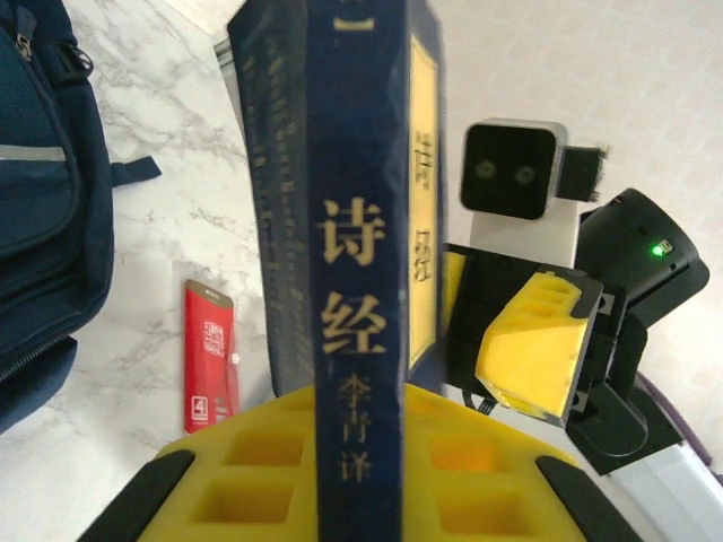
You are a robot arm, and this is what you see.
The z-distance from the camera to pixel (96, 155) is 31.1 centimetres.
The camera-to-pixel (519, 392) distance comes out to 14.1 centimetres.
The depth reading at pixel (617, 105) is 62.0 centimetres.
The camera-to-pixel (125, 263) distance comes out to 41.3 centimetres.
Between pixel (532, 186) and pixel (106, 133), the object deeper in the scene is pixel (106, 133).
